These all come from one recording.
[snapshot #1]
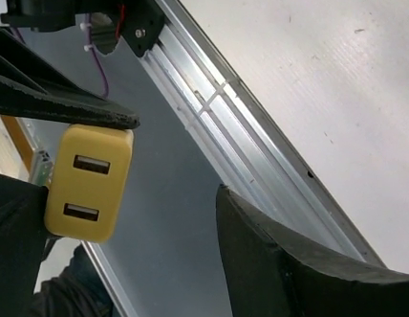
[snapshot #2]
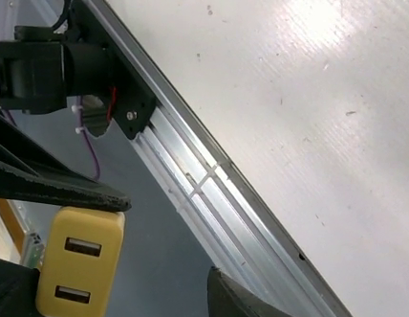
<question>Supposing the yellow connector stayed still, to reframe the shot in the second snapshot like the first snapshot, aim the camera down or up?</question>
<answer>Down</answer>
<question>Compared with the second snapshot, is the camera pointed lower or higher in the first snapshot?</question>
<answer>Lower</answer>
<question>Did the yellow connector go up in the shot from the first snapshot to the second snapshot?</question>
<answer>No</answer>
